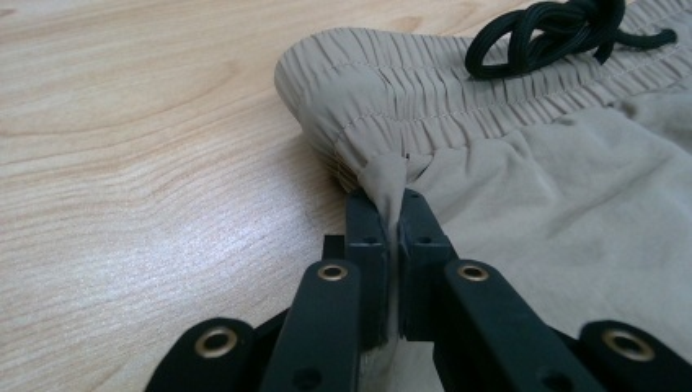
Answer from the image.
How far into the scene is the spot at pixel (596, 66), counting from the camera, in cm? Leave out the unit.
17.4

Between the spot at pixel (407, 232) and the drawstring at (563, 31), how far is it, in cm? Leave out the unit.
13.6

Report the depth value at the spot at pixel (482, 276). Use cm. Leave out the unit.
6.9

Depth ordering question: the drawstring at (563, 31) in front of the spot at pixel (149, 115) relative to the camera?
No

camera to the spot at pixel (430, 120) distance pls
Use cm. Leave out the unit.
14.4

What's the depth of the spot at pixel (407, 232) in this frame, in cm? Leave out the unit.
8.3

